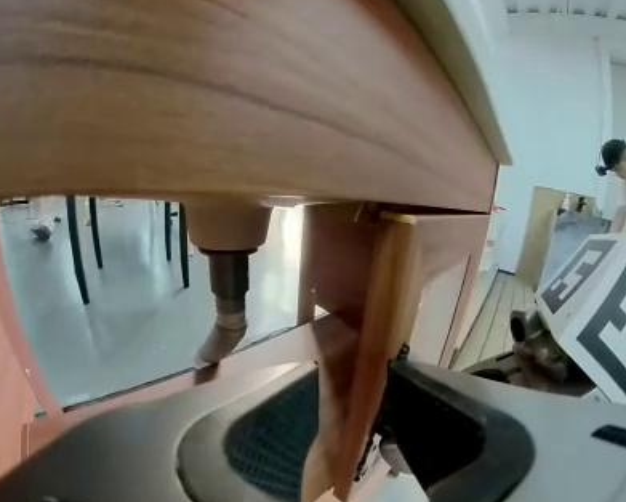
[request] How far is the spot at pixel (540, 50) away from the spot at pixel (468, 340)? Answer in mm. No need to be exact.
[reply] My estimate is 2987 mm.
[request] Quick one: depth of the spot at pixel (260, 348)? Answer in mm. No need to be exact.
[reply] Roughly 380 mm from the viewpoint.
[request] distance from camera to the drain pipe @ (221, 295)? Answer in mm. No need to be exact.
[reply] 237 mm.
[request] Checking: how far is the spot at pixel (215, 360) from my camera right now? Answer in mm. No need to be exact.
[reply] It's about 319 mm away.
